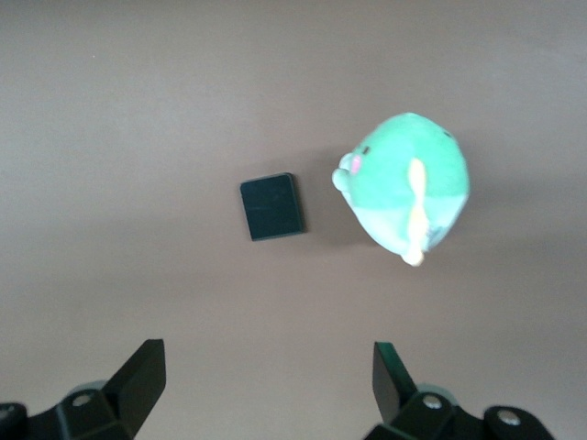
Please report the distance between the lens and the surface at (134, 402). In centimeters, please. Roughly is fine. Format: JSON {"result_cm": 12}
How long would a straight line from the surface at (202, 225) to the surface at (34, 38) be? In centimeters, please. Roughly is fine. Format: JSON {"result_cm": 34}
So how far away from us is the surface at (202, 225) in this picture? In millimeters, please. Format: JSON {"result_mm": 510}
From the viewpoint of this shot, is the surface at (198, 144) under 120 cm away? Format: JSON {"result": true}
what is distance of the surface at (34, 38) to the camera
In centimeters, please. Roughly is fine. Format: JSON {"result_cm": 48}
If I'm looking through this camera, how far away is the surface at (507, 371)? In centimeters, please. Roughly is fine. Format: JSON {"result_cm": 49}
